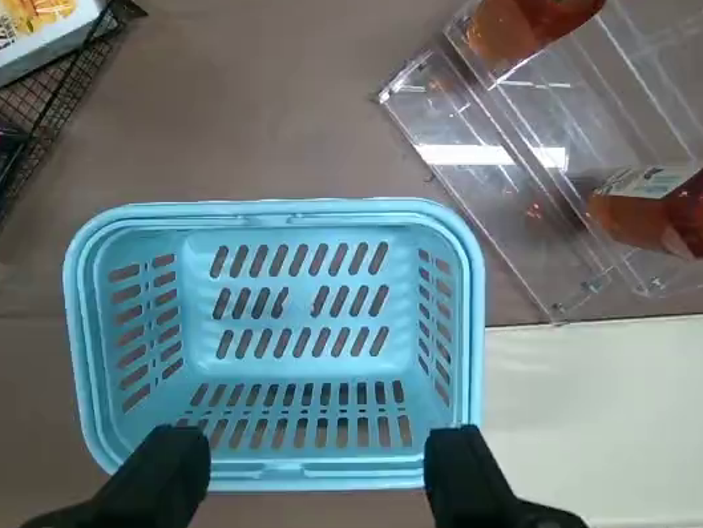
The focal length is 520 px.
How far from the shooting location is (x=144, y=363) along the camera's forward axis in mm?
477

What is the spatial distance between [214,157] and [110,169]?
0.115 metres

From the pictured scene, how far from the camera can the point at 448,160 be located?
55.2cm

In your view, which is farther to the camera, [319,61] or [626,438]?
[626,438]

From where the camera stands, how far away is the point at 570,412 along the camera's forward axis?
1.940 ft

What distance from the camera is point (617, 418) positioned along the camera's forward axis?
592 millimetres

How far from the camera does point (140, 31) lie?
1.758ft

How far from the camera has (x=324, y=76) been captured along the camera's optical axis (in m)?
0.541

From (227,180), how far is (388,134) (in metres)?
0.179

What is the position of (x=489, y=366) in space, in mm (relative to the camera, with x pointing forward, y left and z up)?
(584, -158, -117)

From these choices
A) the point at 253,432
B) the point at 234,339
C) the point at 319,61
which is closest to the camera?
the point at 253,432

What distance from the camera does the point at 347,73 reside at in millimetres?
540

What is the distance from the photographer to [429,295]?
19.82 inches

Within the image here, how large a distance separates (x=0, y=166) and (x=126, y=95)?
0.145 metres

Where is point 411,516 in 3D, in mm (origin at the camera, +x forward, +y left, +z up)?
(615, -73, -307)

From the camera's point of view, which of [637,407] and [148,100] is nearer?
[148,100]

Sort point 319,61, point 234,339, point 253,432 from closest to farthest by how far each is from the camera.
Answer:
point 253,432, point 319,61, point 234,339

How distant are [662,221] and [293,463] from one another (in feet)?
1.120

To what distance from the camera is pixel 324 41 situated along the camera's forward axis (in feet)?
1.757

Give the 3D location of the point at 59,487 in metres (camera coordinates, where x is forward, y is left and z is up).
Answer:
(0.613, 0.356, -0.272)

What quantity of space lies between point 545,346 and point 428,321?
0.542 feet

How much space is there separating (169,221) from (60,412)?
14.19 inches

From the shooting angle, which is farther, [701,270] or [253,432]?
[701,270]
